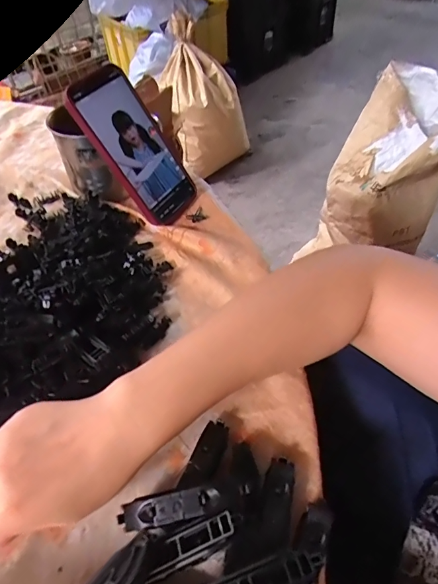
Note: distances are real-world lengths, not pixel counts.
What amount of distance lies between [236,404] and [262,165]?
134.7 cm

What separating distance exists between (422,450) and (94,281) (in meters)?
0.324

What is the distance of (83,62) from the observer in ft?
5.636

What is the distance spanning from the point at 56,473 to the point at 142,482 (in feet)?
0.236

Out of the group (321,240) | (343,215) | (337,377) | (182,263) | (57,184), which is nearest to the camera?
(337,377)

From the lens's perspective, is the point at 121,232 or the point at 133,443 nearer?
the point at 133,443

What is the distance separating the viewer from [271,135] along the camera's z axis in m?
1.519

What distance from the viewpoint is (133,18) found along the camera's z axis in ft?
4.573

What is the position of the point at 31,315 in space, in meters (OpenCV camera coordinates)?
(-0.150, 0.019, 0.321)

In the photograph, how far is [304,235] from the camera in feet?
4.380

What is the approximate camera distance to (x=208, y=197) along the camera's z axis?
18.25 inches

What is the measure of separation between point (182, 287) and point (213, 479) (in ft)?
0.595

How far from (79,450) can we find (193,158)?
1289 mm

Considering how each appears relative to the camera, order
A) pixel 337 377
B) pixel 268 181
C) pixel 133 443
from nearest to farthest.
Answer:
pixel 133 443 → pixel 337 377 → pixel 268 181

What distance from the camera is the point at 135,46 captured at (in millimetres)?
1461

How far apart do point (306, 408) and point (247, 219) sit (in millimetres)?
1111

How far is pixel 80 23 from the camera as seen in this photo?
1762mm

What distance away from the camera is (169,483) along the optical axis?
280 millimetres

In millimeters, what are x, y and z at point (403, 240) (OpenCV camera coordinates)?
(481, -135, 1045)

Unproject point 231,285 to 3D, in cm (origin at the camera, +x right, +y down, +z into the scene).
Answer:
(1.2, -0.6, 38.3)

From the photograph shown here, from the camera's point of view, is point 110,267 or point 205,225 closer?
point 110,267

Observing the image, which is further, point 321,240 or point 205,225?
point 321,240

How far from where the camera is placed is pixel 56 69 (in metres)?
1.739
